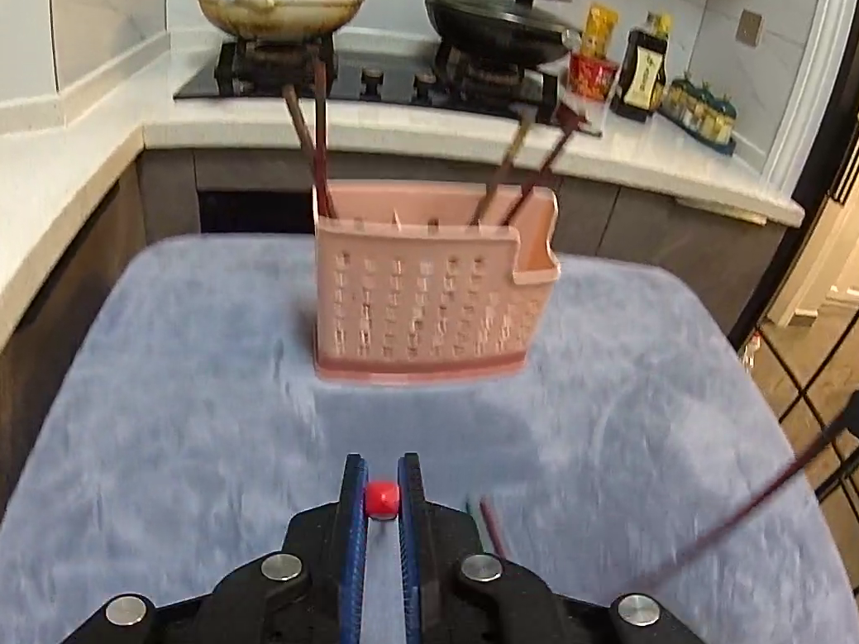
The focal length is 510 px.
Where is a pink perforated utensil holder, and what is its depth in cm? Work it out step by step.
Pixel: (419, 297)
Edge pixels: (317, 282), (555, 282)
Size in pixels = 555 - 317 = 238 px
True size ≈ 17.9 cm
Distance from the camera = focal length × true size / size in pixels = 510 × 17.9 / 238 = 38.4 cm
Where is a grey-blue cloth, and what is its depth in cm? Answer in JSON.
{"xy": [194, 427], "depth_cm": 36.2}
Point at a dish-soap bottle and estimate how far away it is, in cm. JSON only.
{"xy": [639, 84], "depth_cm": 94.1}
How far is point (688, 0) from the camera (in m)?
1.017
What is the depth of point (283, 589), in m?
0.076
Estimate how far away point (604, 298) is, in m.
0.538
